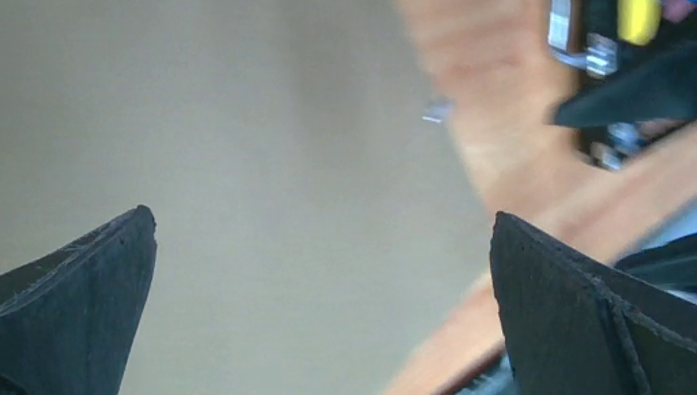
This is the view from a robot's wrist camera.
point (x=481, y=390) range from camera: 545mm
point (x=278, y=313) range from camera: 385mm
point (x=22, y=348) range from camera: 84mm
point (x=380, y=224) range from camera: 420mm
